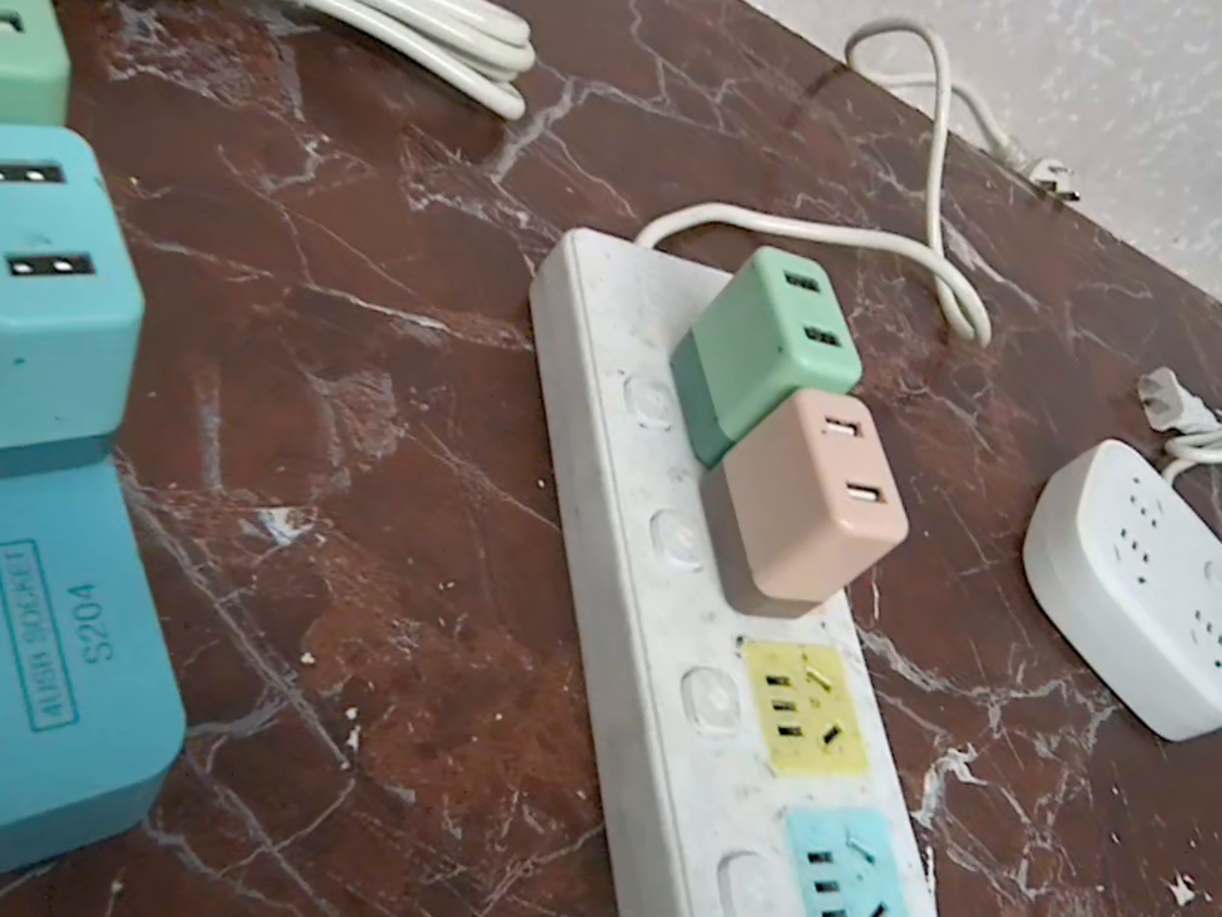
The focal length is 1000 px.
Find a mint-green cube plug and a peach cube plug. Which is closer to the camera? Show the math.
Mint-green cube plug: at (757, 342), depth ≈ 26.5 cm
Peach cube plug: at (807, 512), depth ≈ 24.1 cm
Compare the depths: 24.1 < 26.5
Closer: peach cube plug
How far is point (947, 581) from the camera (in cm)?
37.2
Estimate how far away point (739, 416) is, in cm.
26.9
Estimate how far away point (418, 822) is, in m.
0.227
